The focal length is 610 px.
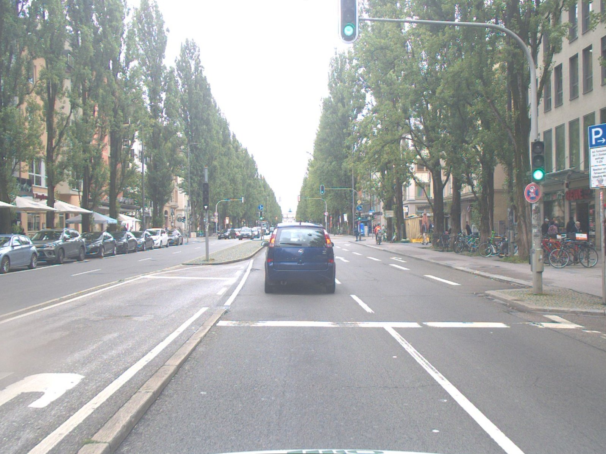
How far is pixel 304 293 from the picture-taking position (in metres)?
14.1

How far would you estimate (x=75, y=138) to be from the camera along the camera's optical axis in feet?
157

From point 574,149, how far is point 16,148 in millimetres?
32674

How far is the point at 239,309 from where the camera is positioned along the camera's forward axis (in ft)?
37.0

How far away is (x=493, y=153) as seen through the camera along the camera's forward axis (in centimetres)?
2686

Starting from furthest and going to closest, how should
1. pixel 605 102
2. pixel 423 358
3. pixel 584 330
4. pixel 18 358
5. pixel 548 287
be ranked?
pixel 605 102 → pixel 548 287 → pixel 584 330 → pixel 423 358 → pixel 18 358

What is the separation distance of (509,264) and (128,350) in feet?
62.5

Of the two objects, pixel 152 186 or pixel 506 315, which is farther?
pixel 152 186

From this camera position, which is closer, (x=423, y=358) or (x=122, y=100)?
(x=423, y=358)

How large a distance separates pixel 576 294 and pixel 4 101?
32303 mm

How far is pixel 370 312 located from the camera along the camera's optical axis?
10994 millimetres

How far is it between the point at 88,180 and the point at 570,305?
143ft

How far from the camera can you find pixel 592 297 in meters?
12.9

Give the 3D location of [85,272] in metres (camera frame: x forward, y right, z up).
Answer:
(22.46, -7.97, -1.61)

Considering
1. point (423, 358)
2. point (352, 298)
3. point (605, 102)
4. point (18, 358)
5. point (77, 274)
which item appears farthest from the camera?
point (605, 102)

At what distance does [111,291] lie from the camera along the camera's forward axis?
14357 millimetres

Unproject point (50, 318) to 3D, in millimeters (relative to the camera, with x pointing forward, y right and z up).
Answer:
(10067, -4157, -1436)

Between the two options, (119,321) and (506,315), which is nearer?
(119,321)

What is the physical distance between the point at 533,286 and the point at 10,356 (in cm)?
1317

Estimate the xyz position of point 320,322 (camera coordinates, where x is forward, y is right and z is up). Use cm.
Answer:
(981, 29, -146)

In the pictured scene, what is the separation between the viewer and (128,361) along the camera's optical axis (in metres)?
6.66

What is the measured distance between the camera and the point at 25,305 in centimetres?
1266

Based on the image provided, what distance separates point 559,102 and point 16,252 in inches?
1279
